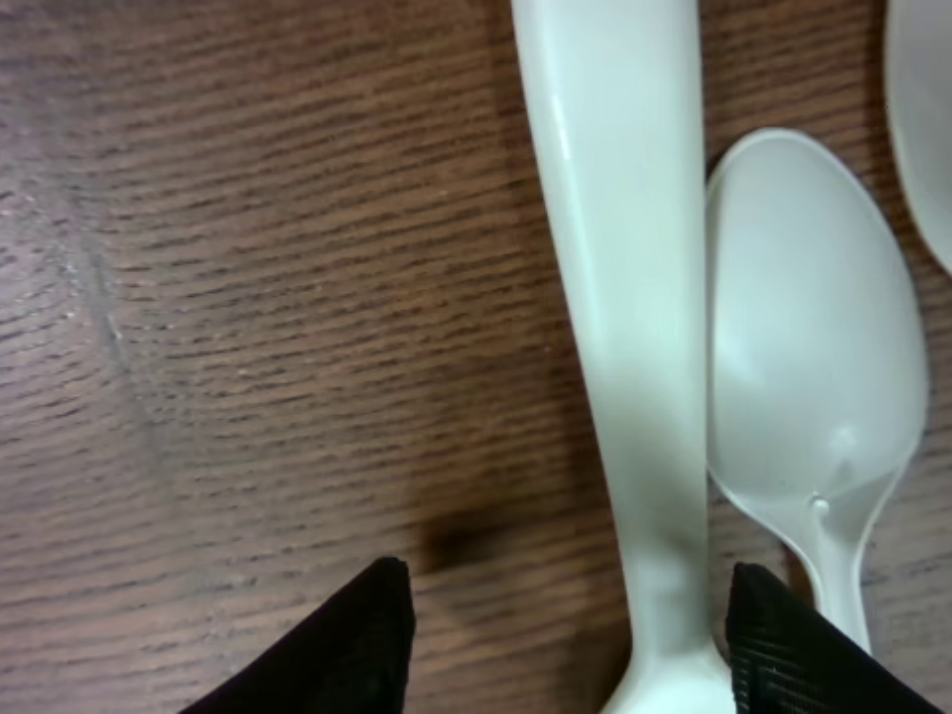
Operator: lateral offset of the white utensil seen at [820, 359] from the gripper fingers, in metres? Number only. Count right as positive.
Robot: 0.038
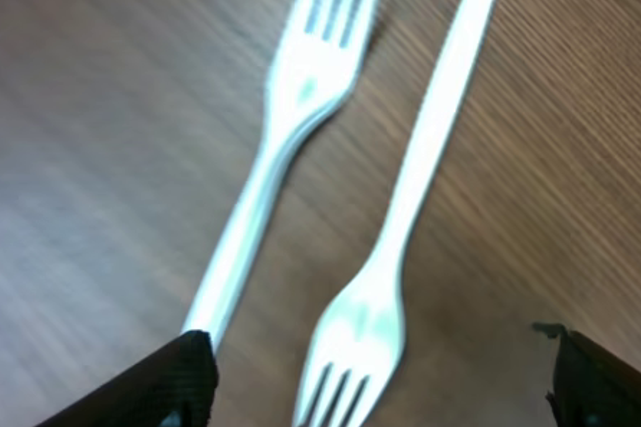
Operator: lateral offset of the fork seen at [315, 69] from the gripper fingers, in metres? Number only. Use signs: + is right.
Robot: -0.024
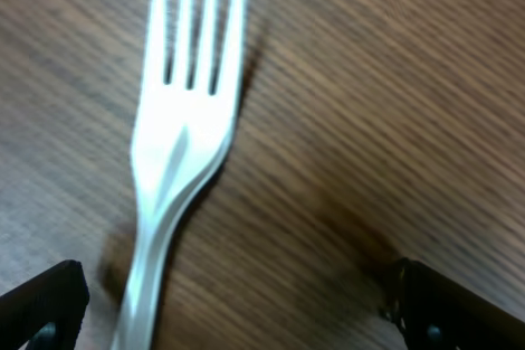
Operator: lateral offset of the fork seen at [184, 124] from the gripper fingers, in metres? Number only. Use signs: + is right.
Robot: -0.016
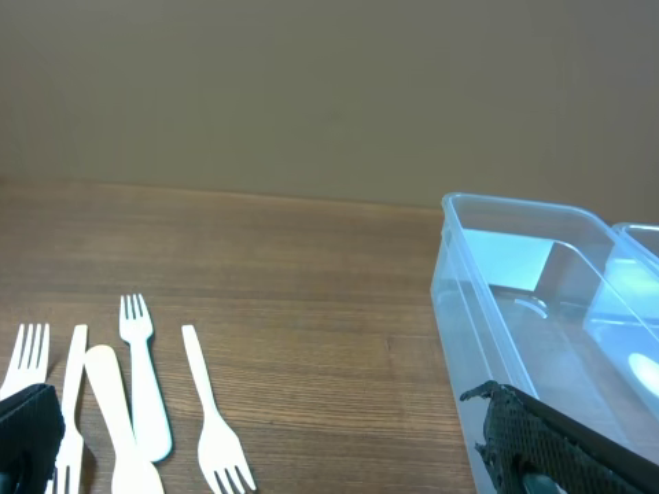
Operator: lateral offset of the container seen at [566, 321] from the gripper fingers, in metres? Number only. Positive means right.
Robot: 0.269
